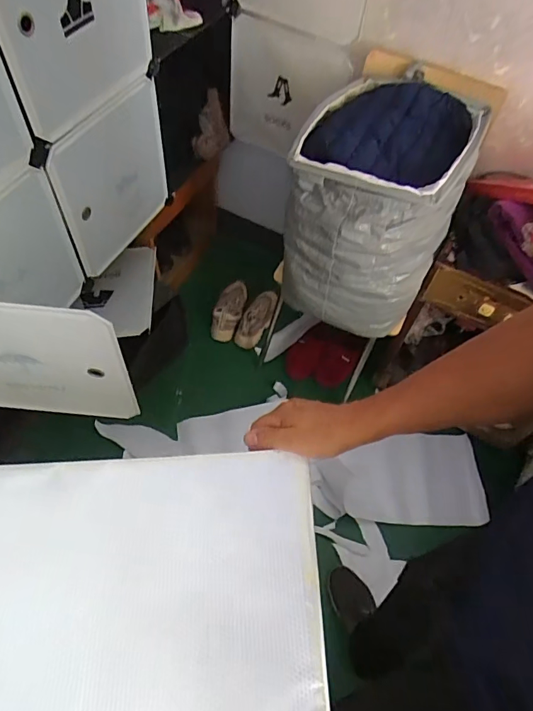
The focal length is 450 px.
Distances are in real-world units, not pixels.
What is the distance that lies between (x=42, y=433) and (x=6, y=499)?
1.00 metres

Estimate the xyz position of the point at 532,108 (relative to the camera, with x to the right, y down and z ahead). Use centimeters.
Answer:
(63.8, -59.3, 107.9)

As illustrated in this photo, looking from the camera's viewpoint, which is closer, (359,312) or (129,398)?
(129,398)

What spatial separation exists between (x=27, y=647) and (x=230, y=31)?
1.40m

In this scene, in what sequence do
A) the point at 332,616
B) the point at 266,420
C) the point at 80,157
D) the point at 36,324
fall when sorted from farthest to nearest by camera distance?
the point at 332,616
the point at 80,157
the point at 36,324
the point at 266,420

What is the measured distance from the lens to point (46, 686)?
1.241 ft

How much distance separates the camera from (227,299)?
5.647 ft

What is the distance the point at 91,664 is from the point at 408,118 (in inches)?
47.60

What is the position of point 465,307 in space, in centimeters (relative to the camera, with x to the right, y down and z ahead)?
(50.8, -12.3, 114.8)

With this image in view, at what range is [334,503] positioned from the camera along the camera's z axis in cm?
134.4

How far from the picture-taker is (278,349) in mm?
1727

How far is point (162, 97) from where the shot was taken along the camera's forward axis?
1.32 m

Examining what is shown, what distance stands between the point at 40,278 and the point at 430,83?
1051mm

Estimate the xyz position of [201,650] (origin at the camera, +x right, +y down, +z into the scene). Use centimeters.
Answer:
(-5.8, 26.1, 39.8)

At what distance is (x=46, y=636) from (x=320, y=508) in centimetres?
104.9

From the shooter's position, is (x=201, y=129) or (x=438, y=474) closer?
(x=438, y=474)

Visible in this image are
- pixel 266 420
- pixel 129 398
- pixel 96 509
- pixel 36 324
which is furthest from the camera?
pixel 129 398

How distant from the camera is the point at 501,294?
1076mm

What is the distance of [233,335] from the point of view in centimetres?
167.0

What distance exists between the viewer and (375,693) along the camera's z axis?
0.81 metres

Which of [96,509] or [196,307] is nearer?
[96,509]

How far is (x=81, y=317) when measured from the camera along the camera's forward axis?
0.65m

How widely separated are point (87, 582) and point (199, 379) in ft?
3.86
